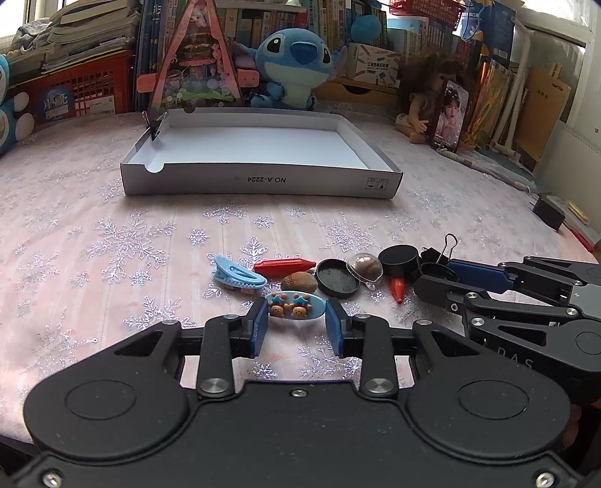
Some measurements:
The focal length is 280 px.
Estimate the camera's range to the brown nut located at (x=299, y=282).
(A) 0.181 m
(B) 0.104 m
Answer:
A
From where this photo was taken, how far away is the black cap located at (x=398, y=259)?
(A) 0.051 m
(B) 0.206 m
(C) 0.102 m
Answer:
B
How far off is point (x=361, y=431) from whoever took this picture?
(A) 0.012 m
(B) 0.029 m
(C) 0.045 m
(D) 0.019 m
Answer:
C
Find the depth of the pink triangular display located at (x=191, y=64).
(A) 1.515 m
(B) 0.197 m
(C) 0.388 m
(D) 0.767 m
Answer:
C
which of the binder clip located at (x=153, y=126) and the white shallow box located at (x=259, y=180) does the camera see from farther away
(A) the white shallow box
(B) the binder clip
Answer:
B
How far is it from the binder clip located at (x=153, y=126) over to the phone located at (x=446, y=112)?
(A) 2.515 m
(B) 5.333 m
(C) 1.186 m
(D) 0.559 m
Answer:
D
